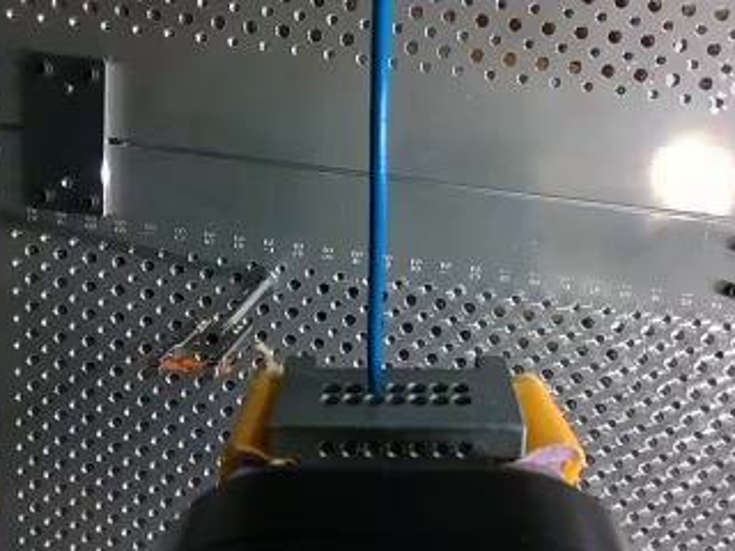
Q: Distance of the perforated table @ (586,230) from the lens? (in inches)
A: 18
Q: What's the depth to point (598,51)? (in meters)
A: 0.42
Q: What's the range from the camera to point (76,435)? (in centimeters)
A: 51
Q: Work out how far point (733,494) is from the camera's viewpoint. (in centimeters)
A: 49
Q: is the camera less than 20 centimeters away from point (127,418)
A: no
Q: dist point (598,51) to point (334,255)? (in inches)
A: 8
